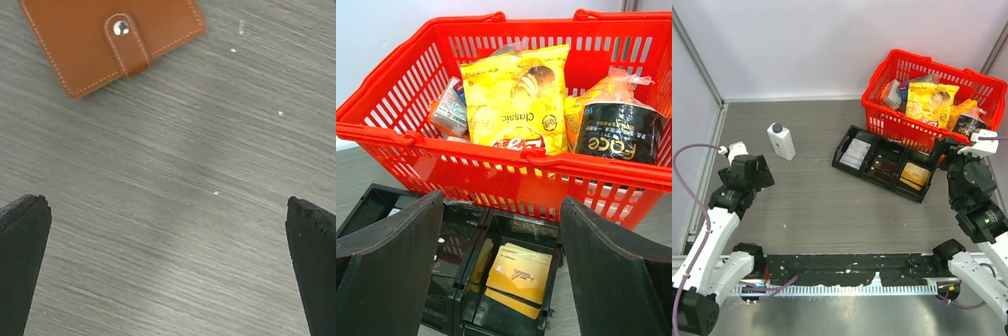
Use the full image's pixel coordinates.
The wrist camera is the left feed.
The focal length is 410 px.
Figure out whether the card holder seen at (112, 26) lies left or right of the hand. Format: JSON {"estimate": "left"}
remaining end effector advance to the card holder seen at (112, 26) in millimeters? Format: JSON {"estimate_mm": 152}
